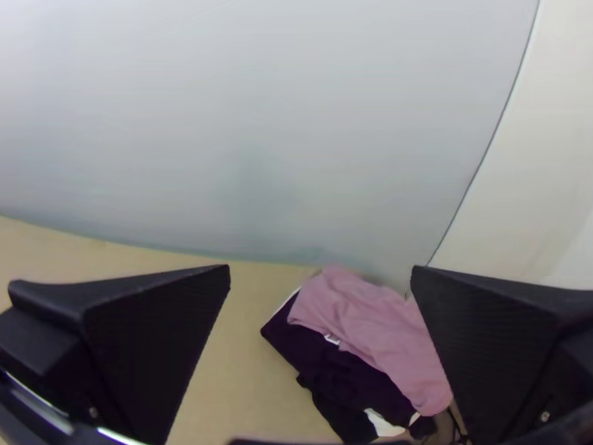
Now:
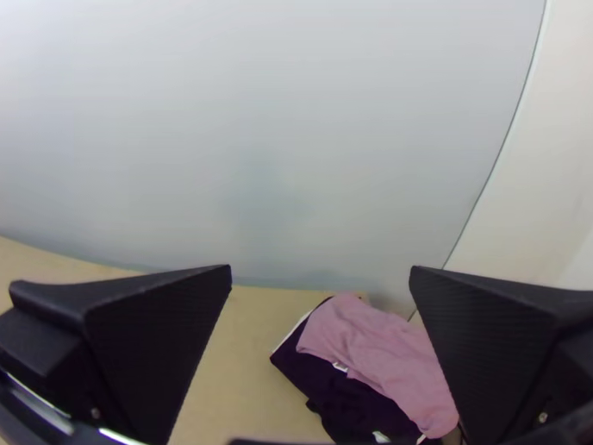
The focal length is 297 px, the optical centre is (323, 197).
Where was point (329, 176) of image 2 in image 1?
[323, 150]
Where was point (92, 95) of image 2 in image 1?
[91, 67]
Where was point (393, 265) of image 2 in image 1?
[384, 245]
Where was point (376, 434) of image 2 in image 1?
[368, 411]
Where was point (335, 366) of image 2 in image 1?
[327, 339]
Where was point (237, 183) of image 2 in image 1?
[231, 155]
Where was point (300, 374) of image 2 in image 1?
[291, 347]
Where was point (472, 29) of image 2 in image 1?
[467, 11]
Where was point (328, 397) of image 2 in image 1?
[319, 371]
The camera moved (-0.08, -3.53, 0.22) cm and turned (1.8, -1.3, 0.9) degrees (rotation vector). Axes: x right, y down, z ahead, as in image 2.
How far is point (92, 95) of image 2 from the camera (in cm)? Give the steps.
Same point in image 1: (91, 67)
Lens distortion: too large to triangulate
Depth by eye: about 39.8 cm
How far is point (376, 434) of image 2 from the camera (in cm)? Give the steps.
Same point in image 1: (368, 411)
Lens distortion: too large to triangulate
Depth by eye: about 35.5 cm
